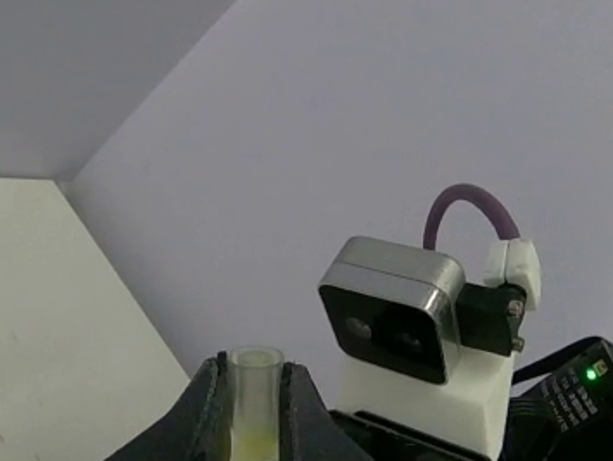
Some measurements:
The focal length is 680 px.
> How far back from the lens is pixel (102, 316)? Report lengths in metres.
About 0.766 m from the camera.
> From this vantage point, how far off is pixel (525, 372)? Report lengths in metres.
Depth: 0.284 m.
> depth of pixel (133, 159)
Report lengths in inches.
Pixel (133, 159) sits about 34.6 in away.
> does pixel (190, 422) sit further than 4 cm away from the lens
Yes
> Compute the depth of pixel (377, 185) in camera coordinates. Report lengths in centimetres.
Roughly 77.1 cm.
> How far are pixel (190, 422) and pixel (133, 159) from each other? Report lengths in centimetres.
They're about 81.3 cm apart.
